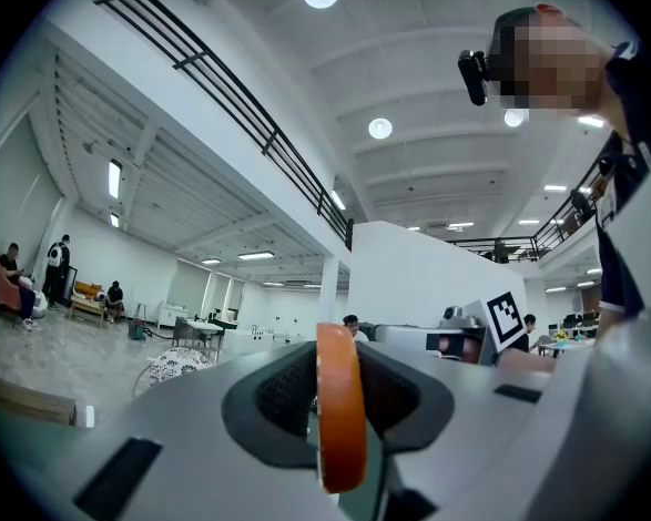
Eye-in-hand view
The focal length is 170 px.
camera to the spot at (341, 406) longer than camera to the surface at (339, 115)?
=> no
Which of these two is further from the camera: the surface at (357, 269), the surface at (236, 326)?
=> the surface at (236, 326)
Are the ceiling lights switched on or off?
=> Switched on
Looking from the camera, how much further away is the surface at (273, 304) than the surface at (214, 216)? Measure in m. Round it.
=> 3.4 m
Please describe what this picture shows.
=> A wide-angle view from a gripper shows its dark jaws around an orange, ring-like object in a large white room with a railed upper level and several people.
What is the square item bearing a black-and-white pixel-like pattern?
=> A fiducial marker
